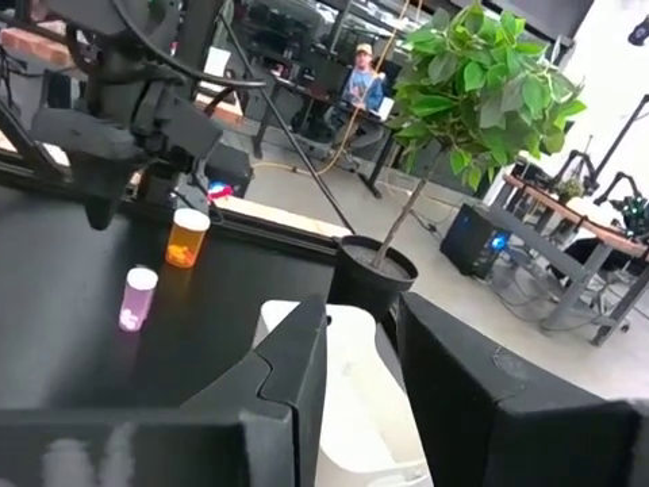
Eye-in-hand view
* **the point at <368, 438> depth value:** 434 millimeters.
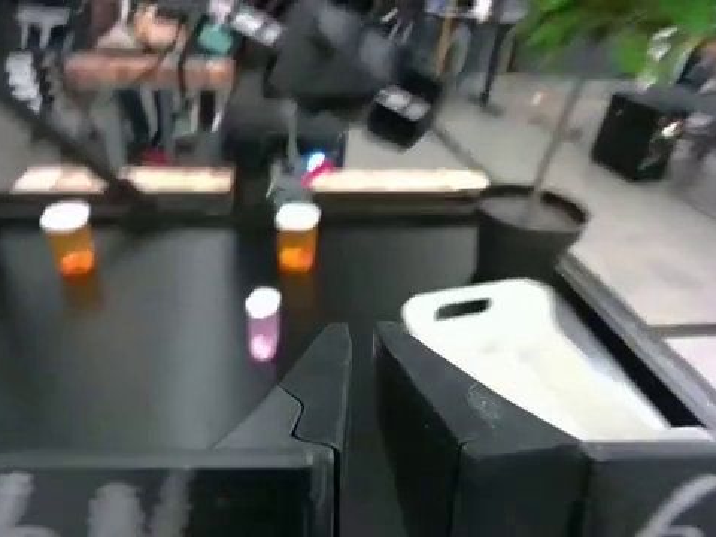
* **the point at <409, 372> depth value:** 79 millimeters.
